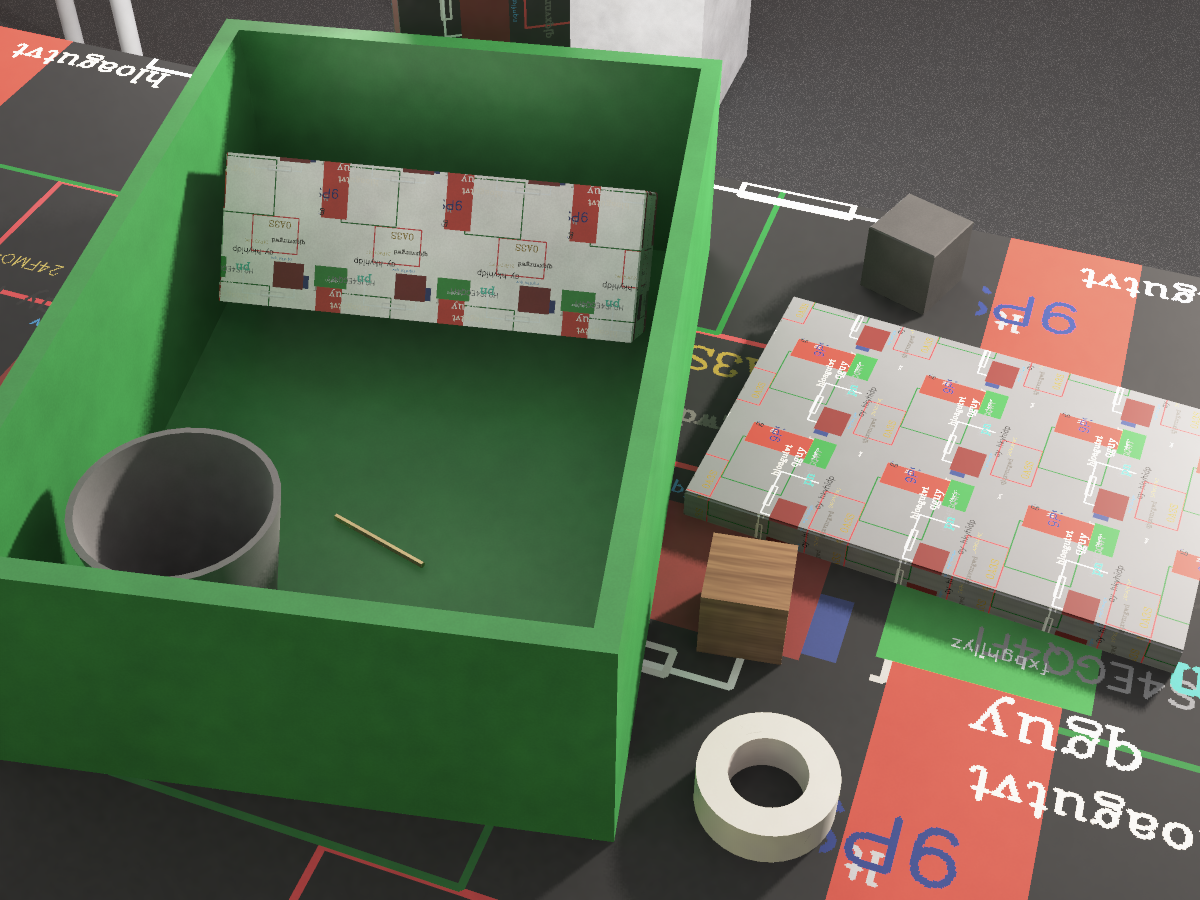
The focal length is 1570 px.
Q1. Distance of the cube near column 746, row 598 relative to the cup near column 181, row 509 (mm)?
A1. Roughly 247mm

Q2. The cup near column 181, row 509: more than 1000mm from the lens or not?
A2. No

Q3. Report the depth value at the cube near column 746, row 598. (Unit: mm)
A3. Roughly 654mm

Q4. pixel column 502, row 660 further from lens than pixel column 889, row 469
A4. No

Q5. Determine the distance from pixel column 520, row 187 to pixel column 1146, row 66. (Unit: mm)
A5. Roughly 2162mm

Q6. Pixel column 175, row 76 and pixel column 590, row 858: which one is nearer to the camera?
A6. Pixel column 590, row 858

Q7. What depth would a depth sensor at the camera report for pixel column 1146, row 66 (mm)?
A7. Roughly 2622mm

